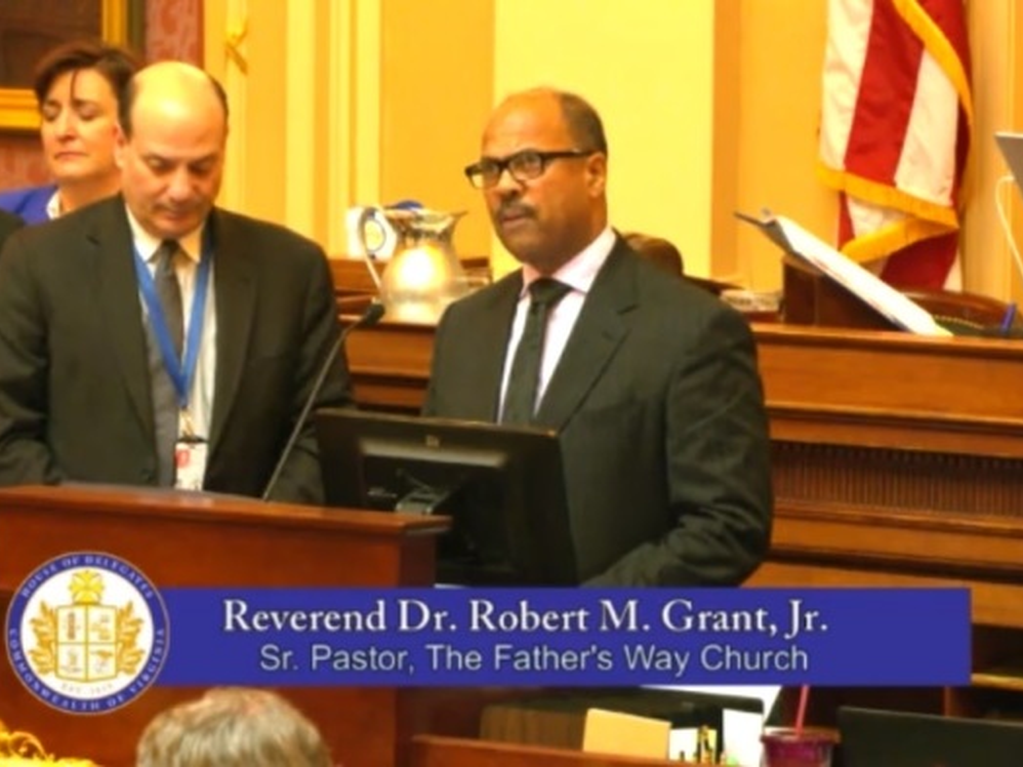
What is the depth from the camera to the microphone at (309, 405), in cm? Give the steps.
Edges: (382, 301), (261, 496)
Physical size across the line of sight: about 35.1 cm
Size in pixels = sqrt((382 - 261)^2 + (496 - 301)^2) = 229 px
Focal length: about 5600 px
Depth = focal length * physical size / size in pixels = 5600 * 35.1 / 229 = 858.3 cm
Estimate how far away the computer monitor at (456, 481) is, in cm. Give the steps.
Edges: (323, 489), (569, 512)
Physical size across the line of sight: about 32.3 cm
Size in pixels = sqrt((569 - 323)^2 + (512 - 489)^2) = 247 px
Depth = focal length * physical size / size in pixels = 5600 * 32.3 / 247 = 732.3 cm
